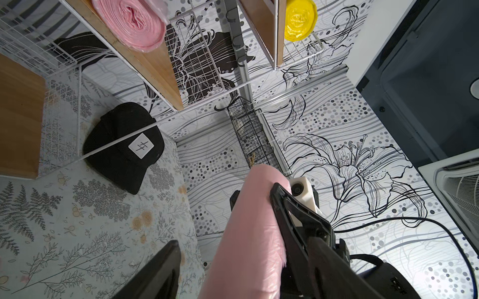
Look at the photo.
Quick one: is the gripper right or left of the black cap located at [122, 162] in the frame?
right

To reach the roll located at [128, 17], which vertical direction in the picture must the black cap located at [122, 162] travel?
up

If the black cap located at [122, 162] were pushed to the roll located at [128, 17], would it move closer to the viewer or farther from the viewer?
closer

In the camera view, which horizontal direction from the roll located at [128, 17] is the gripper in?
right

